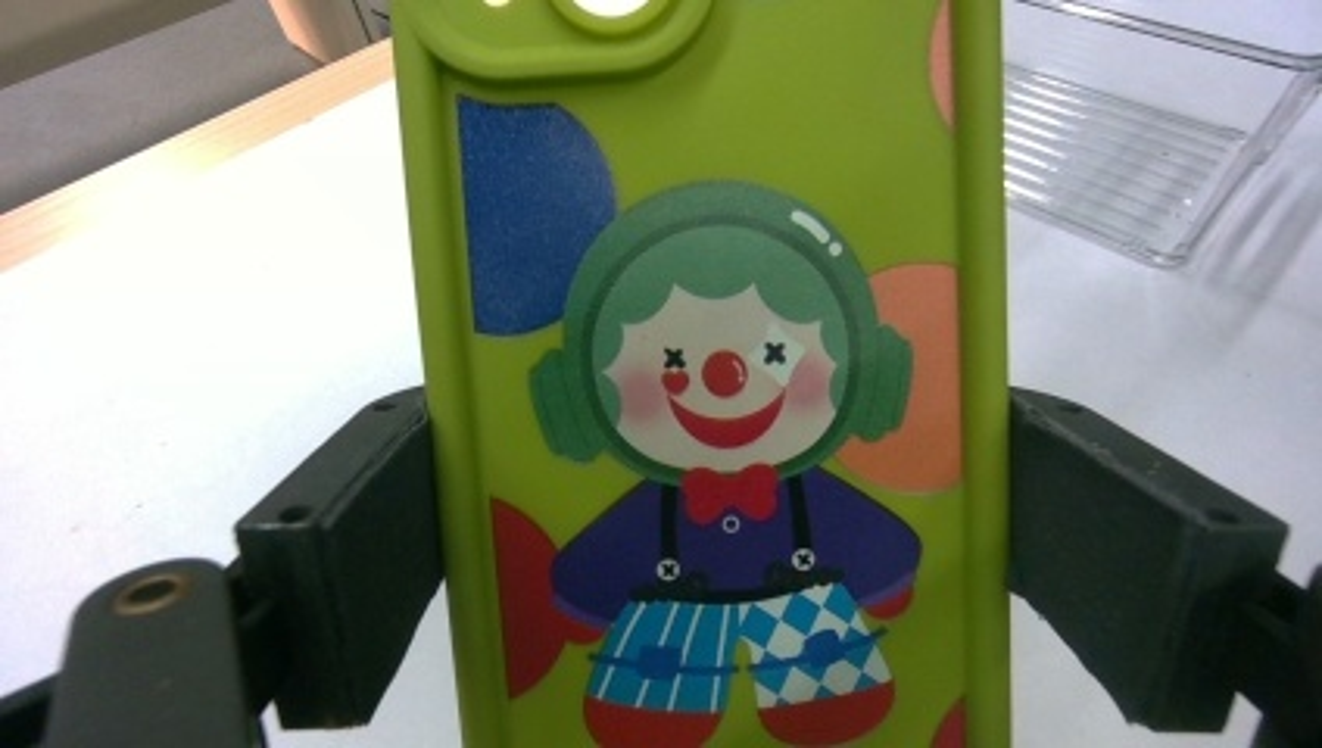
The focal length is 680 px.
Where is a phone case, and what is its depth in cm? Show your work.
Position in the image: (703, 166)
Endpoints: (428, 376), (1002, 370)
Apparent size = sqrt((1002 - 428)^2 + (376 - 370)^2) = 574 px
Real size: about 6.8 cm
Distance = focal length * real size / apparent size = 680 * 6.8 / 574 = 8.1 cm
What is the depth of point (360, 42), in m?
1.54
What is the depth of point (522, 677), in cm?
8.4
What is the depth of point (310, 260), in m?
0.28
